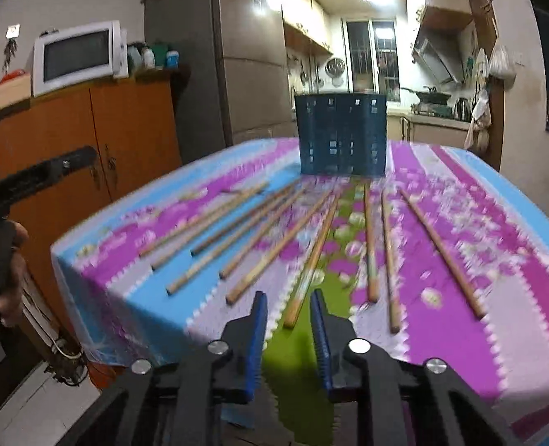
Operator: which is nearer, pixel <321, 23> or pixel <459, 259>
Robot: pixel <459, 259>
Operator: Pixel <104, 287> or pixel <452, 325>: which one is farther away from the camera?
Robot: pixel <104, 287>
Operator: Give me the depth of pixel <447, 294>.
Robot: 0.143 metres
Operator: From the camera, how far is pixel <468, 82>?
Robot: 1.373 metres
